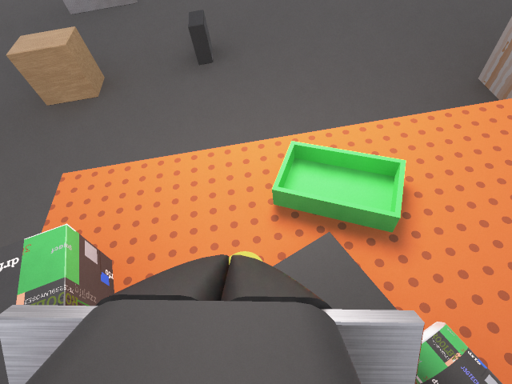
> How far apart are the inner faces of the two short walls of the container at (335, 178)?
13.9 centimetres
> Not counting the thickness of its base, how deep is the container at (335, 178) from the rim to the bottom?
2.8 centimetres
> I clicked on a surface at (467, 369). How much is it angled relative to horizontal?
8 deg
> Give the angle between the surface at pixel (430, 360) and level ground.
33 deg
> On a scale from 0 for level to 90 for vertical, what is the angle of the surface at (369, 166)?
90 deg
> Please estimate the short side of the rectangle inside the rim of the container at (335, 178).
7.7 centimetres
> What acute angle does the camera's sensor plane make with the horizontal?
37 deg
